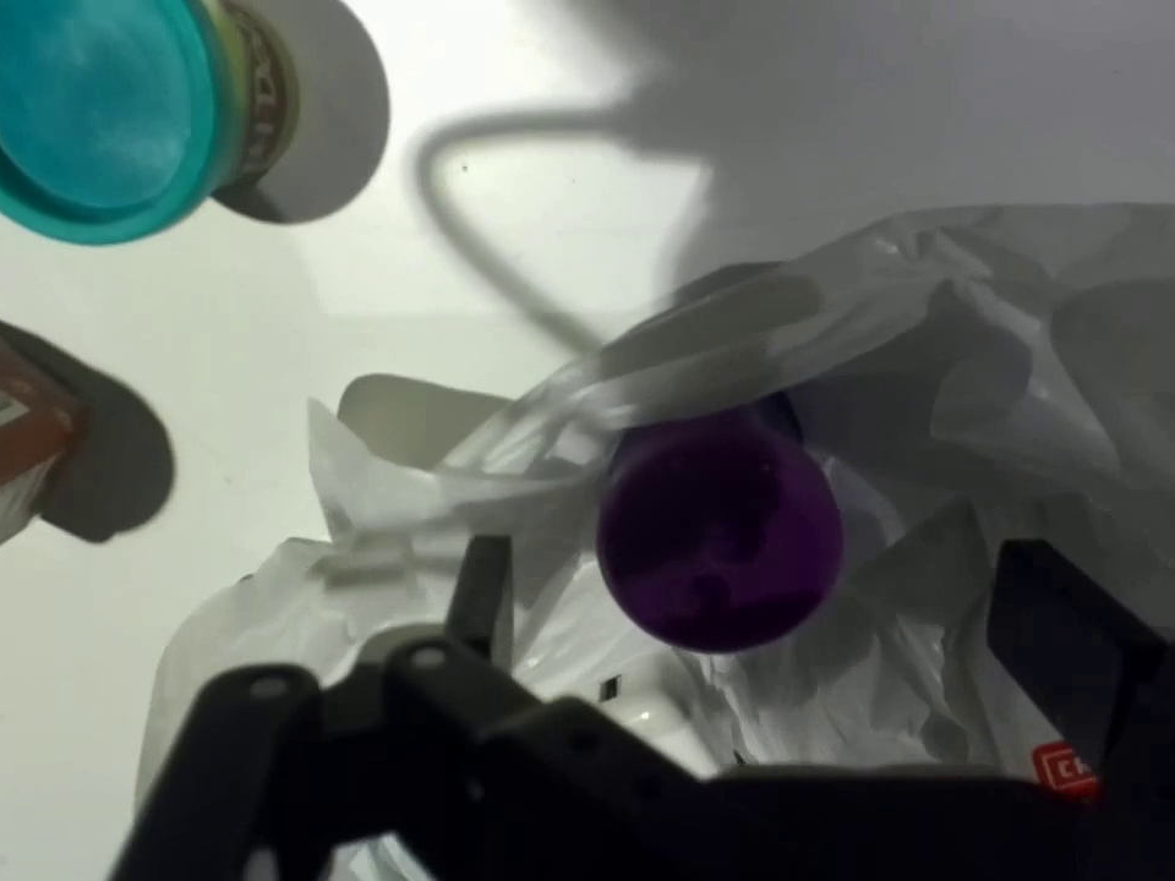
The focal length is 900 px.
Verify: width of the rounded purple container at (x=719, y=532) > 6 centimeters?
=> No
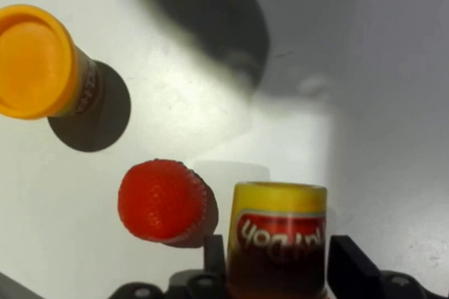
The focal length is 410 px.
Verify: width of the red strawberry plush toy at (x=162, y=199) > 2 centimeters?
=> Yes
